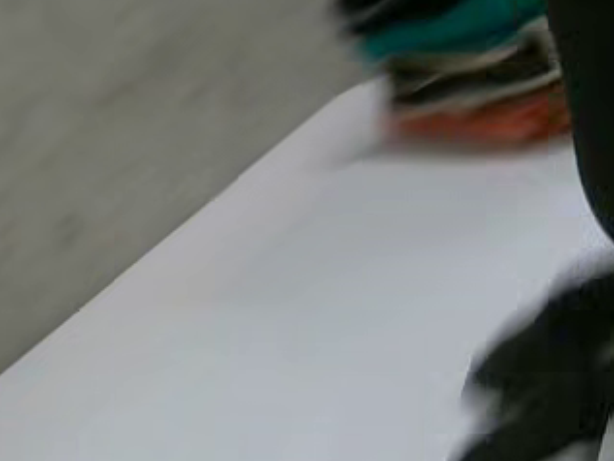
**Which of the point at (380, 353) and the point at (161, 258) is the camera farther from?**
the point at (161, 258)

**Which of these is closer to the viewer: the point at (291, 24) or the point at (520, 196)?**
the point at (520, 196)

**How far back from the lens is the point at (204, 370)?**
roughly 0.528 m

**In terms of distance to the camera, which is greater: the point at (299, 432) or the point at (254, 8)?**
the point at (254, 8)

**How far is the point at (291, 24) away from the point at (520, 196)?**
roughly 0.490 m

**How far is the point at (204, 370) to the point at (254, 8)?**
roughly 0.524 m

